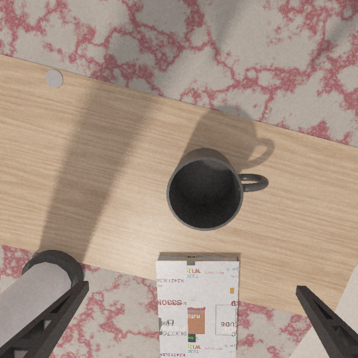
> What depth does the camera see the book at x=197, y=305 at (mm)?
393 mm from the camera.
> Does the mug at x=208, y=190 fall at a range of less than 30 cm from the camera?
no
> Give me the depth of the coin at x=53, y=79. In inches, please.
About 13.6 in from the camera.
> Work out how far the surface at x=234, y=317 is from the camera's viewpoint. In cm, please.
That's 39.2 cm.
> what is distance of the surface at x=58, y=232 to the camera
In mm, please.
It's 402 mm away.
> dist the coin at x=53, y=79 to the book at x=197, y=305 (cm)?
approx 39.4 cm
